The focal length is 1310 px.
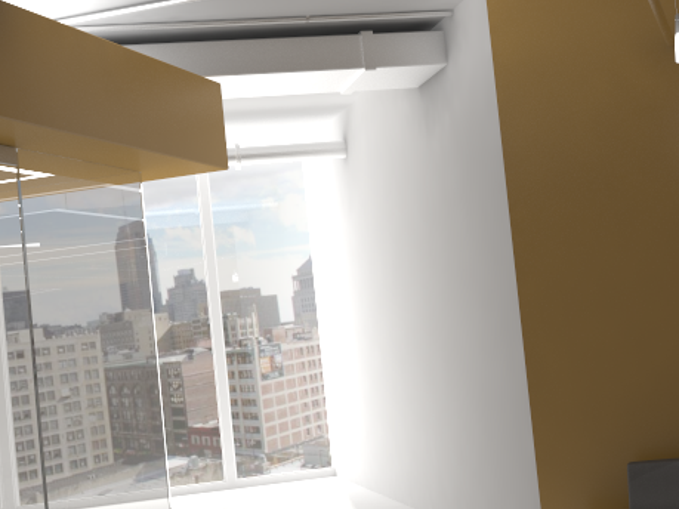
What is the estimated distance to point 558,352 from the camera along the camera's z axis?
991 centimetres

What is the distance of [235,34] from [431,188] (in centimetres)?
233

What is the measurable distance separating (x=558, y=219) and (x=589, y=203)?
0.87 ft

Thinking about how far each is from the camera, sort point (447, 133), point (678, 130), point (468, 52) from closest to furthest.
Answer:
1. point (678, 130)
2. point (468, 52)
3. point (447, 133)

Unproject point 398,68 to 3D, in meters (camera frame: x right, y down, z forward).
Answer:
(0.51, -1.60, 11.29)

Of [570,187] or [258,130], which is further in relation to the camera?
[258,130]

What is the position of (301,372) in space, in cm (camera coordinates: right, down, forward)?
(-52, 159, 1780)

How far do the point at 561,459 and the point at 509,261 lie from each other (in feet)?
5.13

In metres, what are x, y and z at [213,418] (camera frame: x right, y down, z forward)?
(-1.67, 2.18, 17.52)

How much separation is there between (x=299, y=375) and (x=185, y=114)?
841cm

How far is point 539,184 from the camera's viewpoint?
32.8 ft

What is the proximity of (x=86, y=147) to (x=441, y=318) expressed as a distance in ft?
14.7

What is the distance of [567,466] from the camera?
32.4ft

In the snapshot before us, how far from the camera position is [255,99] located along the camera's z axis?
14.2m

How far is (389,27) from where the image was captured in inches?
450

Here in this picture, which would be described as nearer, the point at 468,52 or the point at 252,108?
the point at 468,52

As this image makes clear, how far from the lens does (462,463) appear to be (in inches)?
467

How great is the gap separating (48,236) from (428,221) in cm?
450

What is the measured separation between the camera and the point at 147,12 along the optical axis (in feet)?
33.3

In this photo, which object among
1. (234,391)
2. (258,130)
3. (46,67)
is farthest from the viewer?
(234,391)

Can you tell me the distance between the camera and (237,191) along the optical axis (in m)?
17.8

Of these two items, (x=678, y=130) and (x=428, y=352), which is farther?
(x=428, y=352)

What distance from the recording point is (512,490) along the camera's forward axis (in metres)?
10.5
